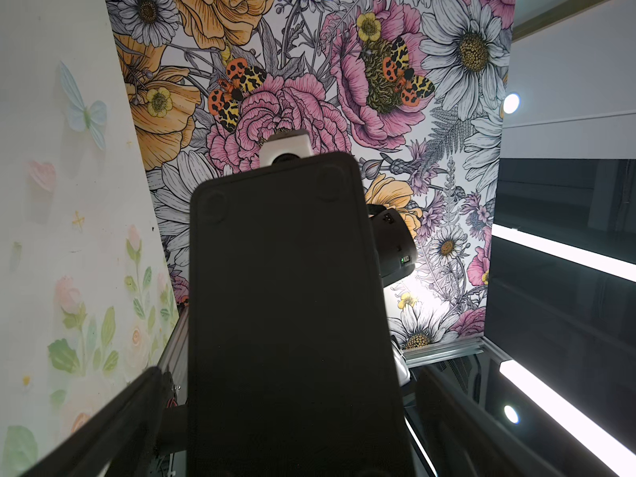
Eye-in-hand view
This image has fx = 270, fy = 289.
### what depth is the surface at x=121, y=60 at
Roughly 52.2 centimeters from the viewpoint.

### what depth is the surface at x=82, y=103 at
Roughly 35.5 centimeters from the viewpoint.

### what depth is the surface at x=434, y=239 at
Roughly 85.3 centimeters from the viewpoint.

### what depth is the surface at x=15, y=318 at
Roughly 22.2 centimeters from the viewpoint.

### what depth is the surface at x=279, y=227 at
Roughly 8.3 centimeters from the viewpoint.

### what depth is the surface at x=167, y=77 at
Roughly 55.1 centimeters from the viewpoint.

